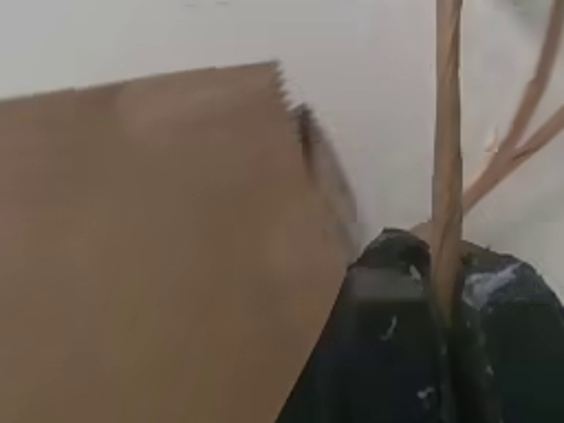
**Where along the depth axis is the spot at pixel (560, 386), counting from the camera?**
66 mm

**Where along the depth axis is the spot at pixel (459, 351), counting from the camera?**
73 mm

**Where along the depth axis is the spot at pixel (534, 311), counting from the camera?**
73 mm

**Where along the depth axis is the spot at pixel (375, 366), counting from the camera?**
68 mm

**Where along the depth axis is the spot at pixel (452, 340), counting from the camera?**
74 mm

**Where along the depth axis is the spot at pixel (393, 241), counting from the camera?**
87 mm

